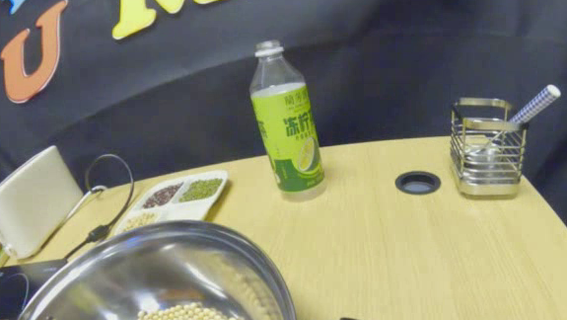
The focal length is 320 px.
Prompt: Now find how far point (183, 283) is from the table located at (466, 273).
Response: 24.2 centimeters

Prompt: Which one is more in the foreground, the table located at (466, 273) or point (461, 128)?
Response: The table located at (466, 273)

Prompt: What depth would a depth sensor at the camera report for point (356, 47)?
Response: 56.7 centimeters

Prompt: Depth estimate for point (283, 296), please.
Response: 15.2 centimeters

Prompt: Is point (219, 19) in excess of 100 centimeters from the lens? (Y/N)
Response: N

